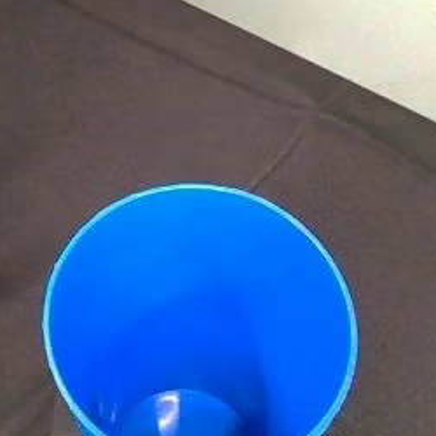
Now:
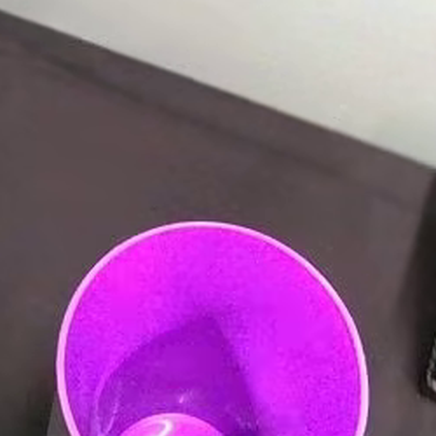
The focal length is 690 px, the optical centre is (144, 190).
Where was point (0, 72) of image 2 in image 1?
[291, 124]
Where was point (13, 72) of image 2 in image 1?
[304, 125]
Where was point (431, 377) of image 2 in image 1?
out of view
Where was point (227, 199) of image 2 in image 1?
out of view
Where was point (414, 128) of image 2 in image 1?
out of view
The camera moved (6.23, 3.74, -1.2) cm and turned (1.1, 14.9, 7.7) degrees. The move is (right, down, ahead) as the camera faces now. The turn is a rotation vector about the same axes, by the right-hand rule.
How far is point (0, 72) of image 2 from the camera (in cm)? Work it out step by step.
In image 1: (291, 124)
Lens distortion: small
Without the rotation = (291, 124) rotated by (-1.1, -14.9, -7.7) degrees = (101, 132)
Parallax in x = 101 - 0 = 101 px
Pixels from centre = 101 - 144 = -43 px
Depth = (focal length * move right - pixels from centre * move ahead) / parallax = (690 * 6.23 - (-43) * (-1.2)) / 101 = (4298.7 - 51.6) / 101 = 4247.1 / 101 = 42.1 cm
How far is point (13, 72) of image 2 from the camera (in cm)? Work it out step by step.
In image 1: (304, 125)
Lens distortion: small
Without the rotation = (304, 125) rotated by (-1.1, -14.9, -7.7) degrees = (113, 131)
Parallax in x = 113 - 13 = 100 px
Pixels from centre = 113 - 144 = -31 px
Depth = (focal length * move right - pixels from centre * move ahead) / parallax = (690 * 6.23 - (-31) * (-1.2)) / 100 = (4298.7 - 37.2) / 100 = 4261.5 / 100 = 42.6 cm
